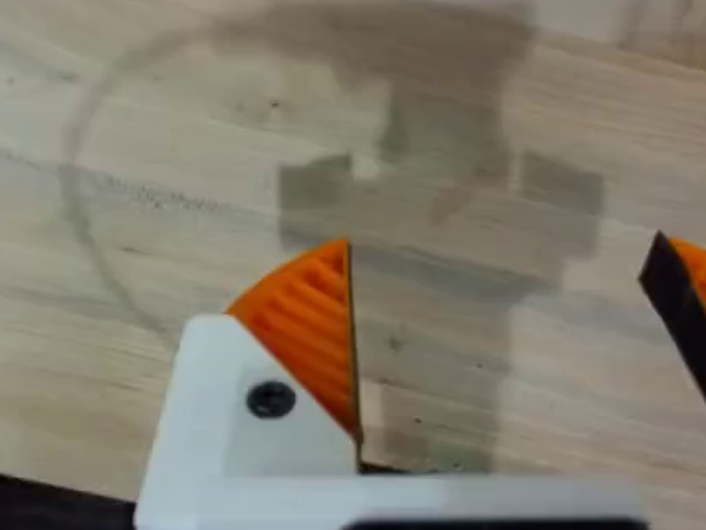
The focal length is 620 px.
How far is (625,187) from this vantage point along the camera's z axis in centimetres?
35.1

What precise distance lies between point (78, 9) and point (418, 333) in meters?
0.258

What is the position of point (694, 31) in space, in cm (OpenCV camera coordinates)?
(18.6, -12.7, 33.6)

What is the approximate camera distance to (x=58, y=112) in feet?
1.109

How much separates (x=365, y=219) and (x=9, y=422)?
246mm

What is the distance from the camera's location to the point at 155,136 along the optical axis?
1.116 ft

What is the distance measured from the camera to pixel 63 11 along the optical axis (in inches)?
12.95

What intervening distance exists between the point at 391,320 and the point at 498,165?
10.7 cm

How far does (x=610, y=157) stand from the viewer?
348 mm

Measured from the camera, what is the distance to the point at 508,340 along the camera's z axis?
1.198 ft

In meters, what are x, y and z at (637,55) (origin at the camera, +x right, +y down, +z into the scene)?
(0.155, -0.114, 0.338)

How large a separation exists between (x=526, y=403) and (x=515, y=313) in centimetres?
5.7

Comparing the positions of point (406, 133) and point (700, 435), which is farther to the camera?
point (700, 435)

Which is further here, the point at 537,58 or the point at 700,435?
the point at 700,435

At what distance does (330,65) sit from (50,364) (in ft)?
0.779

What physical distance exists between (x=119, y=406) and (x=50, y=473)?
0.063 m

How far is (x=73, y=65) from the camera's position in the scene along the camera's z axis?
13.12 inches

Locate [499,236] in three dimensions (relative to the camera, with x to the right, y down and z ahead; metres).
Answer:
(0.084, -0.016, 0.354)

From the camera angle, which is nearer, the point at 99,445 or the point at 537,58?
the point at 537,58

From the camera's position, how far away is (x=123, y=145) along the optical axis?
341 mm

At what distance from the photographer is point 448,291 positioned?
35.9 centimetres
